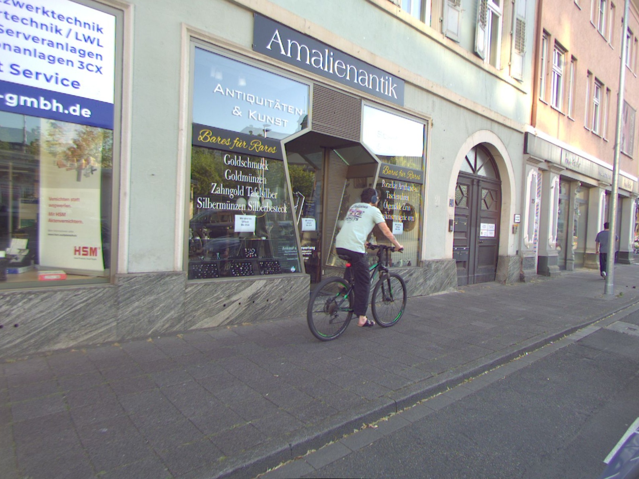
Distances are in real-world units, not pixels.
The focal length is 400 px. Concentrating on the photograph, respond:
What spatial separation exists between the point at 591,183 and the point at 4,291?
17232 millimetres

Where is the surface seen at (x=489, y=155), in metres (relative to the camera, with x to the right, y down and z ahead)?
(4.19, -1.98, 9.62)

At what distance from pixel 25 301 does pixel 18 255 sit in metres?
1.02

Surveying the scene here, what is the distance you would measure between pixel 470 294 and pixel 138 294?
6.20 m

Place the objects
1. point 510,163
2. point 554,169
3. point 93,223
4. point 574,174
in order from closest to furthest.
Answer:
point 93,223 → point 510,163 → point 554,169 → point 574,174

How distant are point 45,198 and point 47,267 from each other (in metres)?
0.73

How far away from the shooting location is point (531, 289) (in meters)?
8.92

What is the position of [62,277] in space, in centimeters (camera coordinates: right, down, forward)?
(-254, 36, 400)

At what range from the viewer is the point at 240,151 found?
16.2 feet

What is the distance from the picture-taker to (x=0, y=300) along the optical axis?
11.6 feet

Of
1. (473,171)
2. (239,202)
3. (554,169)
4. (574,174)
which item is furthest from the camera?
(574,174)

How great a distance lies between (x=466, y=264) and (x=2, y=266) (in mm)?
8391

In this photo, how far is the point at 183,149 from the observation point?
4535 millimetres

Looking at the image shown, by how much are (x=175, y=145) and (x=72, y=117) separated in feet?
3.25

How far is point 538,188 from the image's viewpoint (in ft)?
34.3

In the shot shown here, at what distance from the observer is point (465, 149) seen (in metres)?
8.40

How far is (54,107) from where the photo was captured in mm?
3748

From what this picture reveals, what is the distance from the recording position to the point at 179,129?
4.48 m

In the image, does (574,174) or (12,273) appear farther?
(574,174)

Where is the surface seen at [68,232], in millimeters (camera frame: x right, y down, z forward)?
(-2650, -76, 4258)

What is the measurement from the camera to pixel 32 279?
3871 mm

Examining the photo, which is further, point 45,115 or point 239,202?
point 239,202
